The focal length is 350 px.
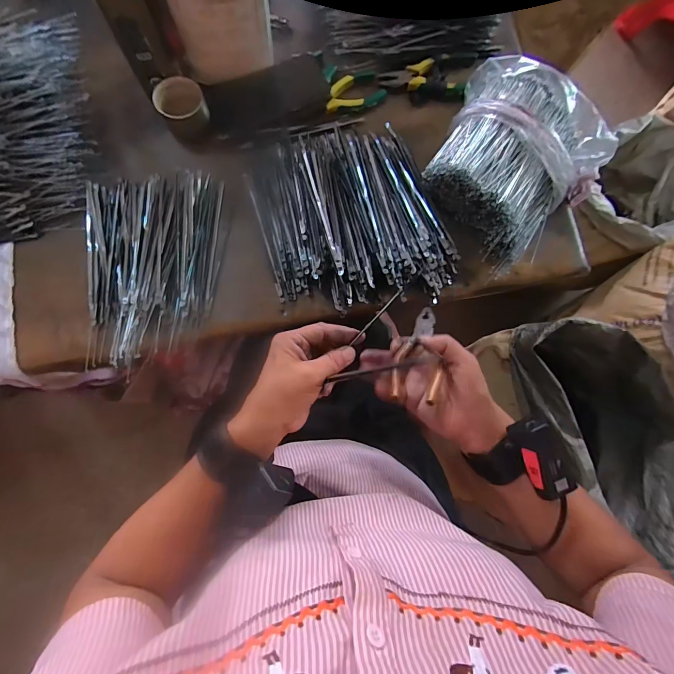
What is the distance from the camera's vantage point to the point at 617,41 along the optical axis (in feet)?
4.68

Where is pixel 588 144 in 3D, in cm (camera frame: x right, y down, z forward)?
(33.2, -25.5, 45.9)

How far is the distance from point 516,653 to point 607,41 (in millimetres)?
2122

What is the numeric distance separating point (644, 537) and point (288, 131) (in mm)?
866

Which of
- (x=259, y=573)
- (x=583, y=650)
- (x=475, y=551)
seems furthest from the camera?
(x=475, y=551)

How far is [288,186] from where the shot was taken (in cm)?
47.8

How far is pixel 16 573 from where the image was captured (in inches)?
37.71

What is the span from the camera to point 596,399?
745 mm

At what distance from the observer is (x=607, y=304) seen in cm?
75.0

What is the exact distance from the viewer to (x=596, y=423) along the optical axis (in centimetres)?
75.5

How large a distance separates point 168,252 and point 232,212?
0.338 feet

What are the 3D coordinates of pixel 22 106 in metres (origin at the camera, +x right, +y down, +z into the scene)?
(-0.387, -0.284, 0.428)

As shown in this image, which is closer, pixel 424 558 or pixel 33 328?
pixel 424 558

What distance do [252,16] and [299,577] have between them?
59.6 cm

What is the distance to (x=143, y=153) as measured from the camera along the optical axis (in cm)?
49.8

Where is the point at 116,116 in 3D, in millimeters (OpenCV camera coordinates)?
(-316, -316, 497)

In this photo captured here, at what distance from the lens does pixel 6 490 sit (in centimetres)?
96.7

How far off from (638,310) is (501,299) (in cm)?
55.1

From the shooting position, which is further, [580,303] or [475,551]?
[580,303]

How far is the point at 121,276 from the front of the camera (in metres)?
0.44

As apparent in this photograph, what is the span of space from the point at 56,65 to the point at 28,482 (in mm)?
1059

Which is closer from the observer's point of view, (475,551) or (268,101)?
(475,551)

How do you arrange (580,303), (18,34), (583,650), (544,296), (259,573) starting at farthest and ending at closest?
(544,296) → (580,303) → (18,34) → (259,573) → (583,650)
